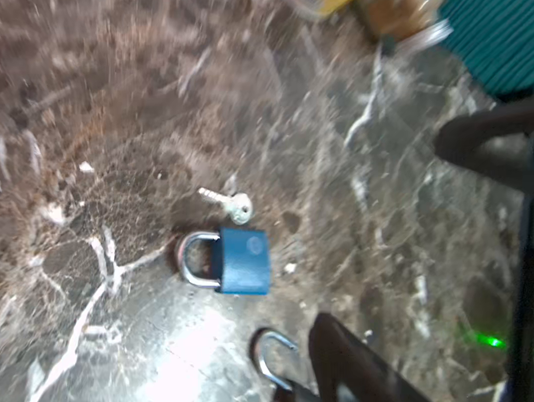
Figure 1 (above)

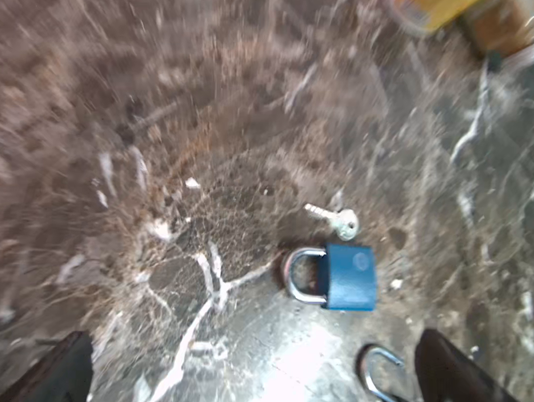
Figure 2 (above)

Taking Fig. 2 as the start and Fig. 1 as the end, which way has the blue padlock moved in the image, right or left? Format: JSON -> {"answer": "left"}
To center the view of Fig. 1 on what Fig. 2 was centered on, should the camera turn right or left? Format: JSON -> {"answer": "left"}
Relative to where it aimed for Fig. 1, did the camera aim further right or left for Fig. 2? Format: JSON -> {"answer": "left"}
